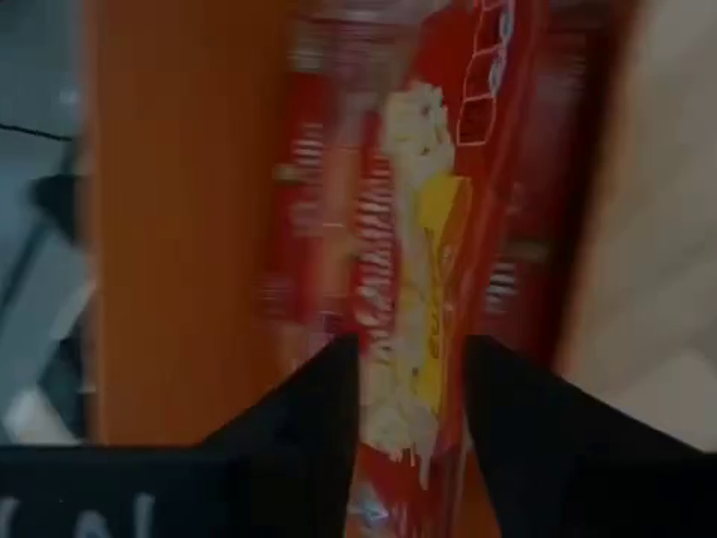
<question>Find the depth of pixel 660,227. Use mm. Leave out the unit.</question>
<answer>206</answer>
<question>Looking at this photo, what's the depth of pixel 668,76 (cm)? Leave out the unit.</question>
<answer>20</answer>
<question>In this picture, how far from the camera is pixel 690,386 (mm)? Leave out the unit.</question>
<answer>210</answer>
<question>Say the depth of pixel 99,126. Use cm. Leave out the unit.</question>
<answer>18</answer>
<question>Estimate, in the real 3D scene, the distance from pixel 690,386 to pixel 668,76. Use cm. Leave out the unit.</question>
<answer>13</answer>
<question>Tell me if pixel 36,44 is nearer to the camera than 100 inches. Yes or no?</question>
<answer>Yes</answer>
